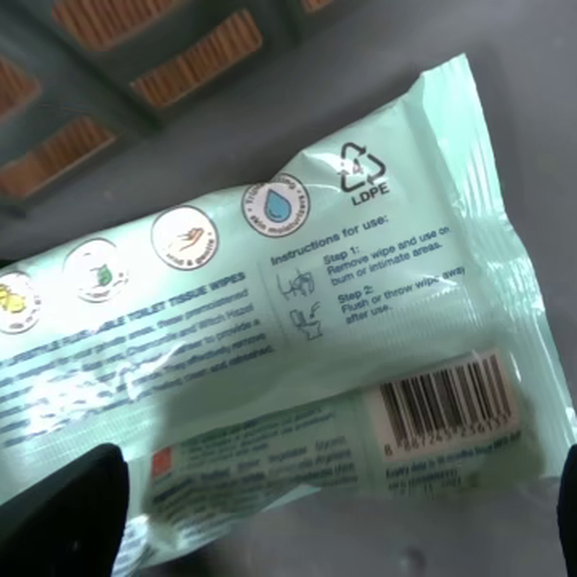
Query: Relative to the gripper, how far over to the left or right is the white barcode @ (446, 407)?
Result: Roughly 0.9 inches to the right for the white barcode @ (446, 407).
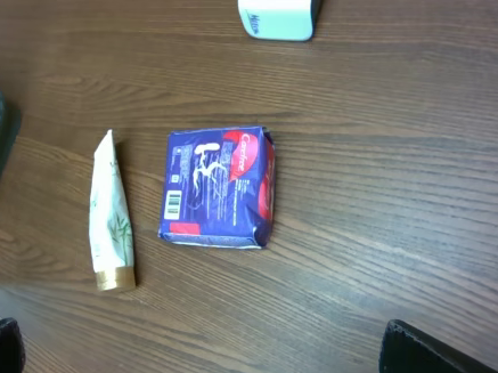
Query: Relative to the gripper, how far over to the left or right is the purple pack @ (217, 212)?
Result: Roughly 0.7 inches to the right for the purple pack @ (217, 212).
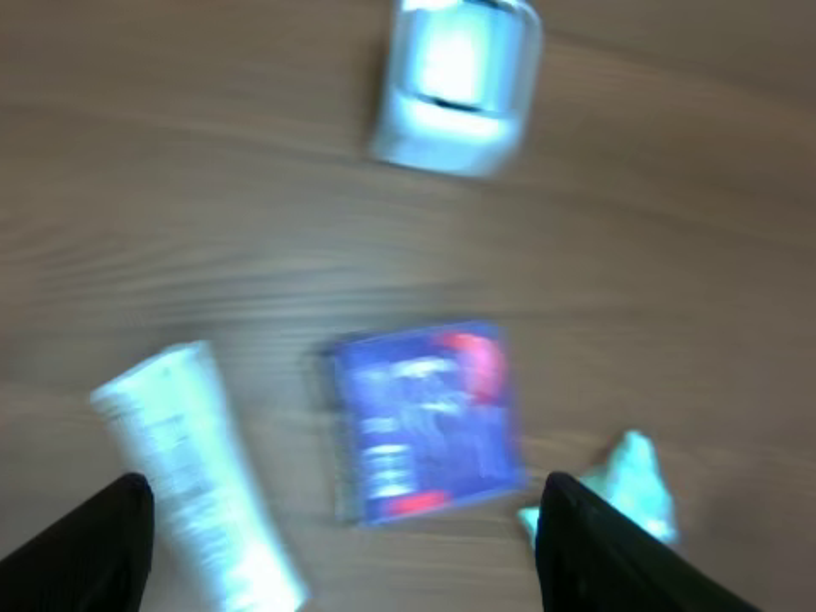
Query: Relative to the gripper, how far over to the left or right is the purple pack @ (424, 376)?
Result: Roughly 2.4 inches to the right for the purple pack @ (424, 376).
